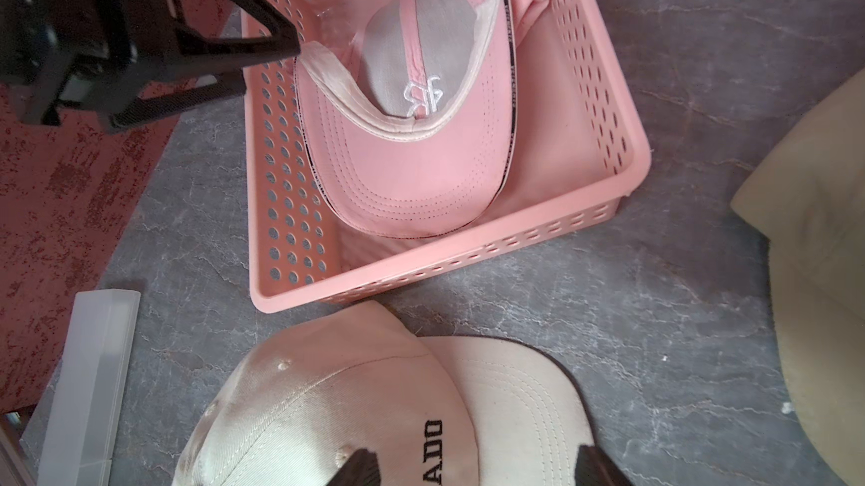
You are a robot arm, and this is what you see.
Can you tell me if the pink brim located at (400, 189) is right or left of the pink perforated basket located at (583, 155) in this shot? left
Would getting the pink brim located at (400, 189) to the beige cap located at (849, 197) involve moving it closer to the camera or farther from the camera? closer
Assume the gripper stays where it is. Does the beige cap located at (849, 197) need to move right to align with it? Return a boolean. false
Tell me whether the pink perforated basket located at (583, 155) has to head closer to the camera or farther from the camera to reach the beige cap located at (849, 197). closer
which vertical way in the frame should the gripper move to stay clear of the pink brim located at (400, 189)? down
